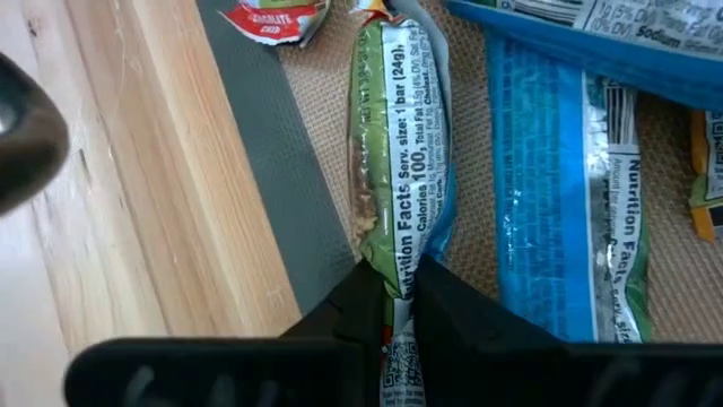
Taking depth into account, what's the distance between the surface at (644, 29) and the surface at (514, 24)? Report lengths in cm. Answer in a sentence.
As the crow flies, the surface at (644, 29) to the surface at (514, 24) is 2.6 centimetres.
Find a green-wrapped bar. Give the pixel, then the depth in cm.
(401, 170), 8.2 centimetres
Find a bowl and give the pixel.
I don't see the bowl anywhere in the frame.
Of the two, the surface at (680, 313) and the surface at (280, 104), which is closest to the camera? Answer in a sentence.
Of the two, the surface at (680, 313) and the surface at (280, 104), the one nearest the camera is the surface at (680, 313).
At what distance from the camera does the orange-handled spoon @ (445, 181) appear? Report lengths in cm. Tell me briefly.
I can't find the orange-handled spoon in this picture.
